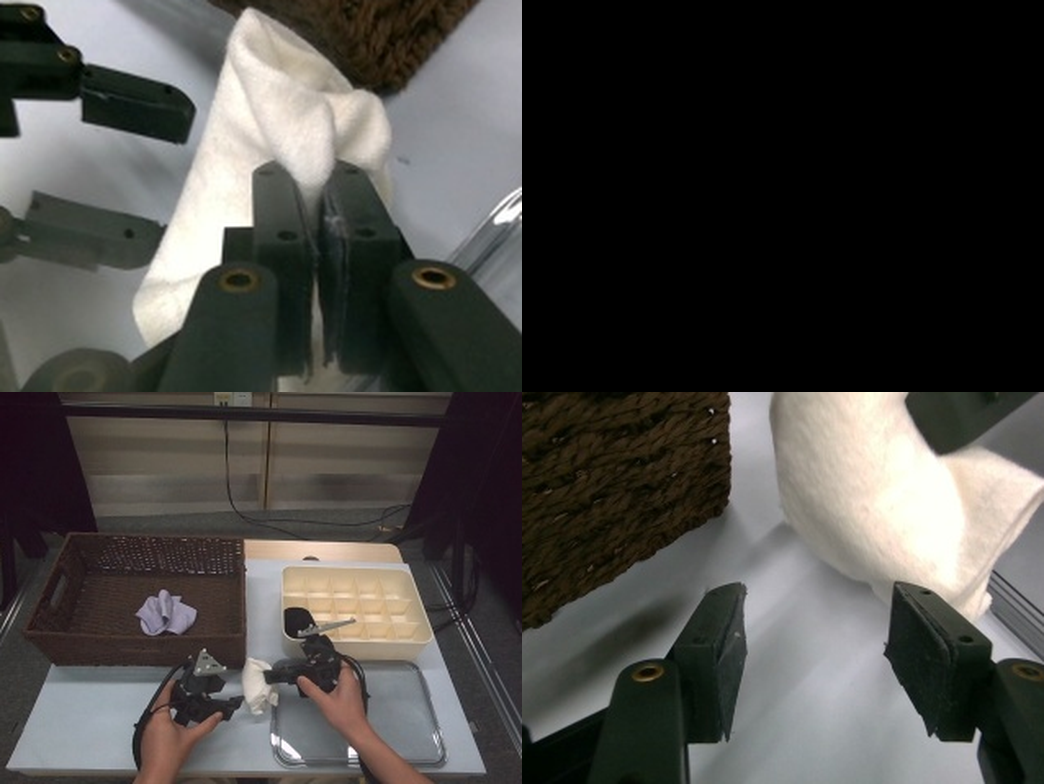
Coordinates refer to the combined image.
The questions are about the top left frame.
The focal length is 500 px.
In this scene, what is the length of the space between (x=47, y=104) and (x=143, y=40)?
7.9cm

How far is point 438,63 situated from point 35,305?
20.3cm

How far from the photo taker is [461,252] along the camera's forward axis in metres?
0.139

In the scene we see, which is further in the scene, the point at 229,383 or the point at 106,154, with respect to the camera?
the point at 106,154

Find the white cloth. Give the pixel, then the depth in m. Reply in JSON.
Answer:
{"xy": [280, 140], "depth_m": 0.091}

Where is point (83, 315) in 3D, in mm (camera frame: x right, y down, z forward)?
(-75, 50, 214)

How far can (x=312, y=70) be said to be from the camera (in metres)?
0.098

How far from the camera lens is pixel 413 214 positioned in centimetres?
15.2

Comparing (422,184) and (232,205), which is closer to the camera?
(232,205)

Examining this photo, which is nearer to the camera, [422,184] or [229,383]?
[229,383]

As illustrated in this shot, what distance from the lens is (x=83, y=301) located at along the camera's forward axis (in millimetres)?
217

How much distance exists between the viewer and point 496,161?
0.473 feet

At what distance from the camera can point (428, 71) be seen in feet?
0.546

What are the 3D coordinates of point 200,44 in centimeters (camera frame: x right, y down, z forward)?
(-3.0, -7.5, 24.2)

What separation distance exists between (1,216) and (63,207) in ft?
0.052

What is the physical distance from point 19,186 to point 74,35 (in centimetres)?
10.8

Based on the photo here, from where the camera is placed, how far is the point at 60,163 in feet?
0.882

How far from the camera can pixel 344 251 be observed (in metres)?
0.076
